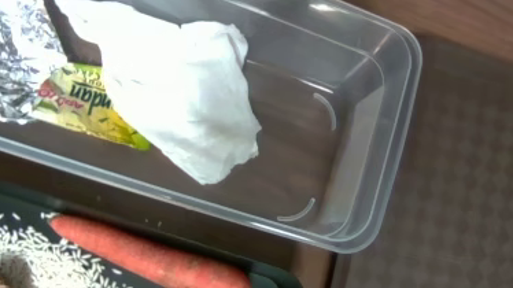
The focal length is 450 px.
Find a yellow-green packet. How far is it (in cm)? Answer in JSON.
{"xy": [73, 106], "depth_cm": 29.0}
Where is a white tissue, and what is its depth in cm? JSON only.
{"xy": [173, 80], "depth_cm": 29.1}
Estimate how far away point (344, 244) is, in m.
0.231
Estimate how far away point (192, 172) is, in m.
0.298
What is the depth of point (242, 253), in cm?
31.8
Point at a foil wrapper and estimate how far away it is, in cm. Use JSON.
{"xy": [6, 55], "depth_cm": 28.2}
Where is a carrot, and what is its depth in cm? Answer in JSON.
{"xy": [200, 277], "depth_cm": 28.4}
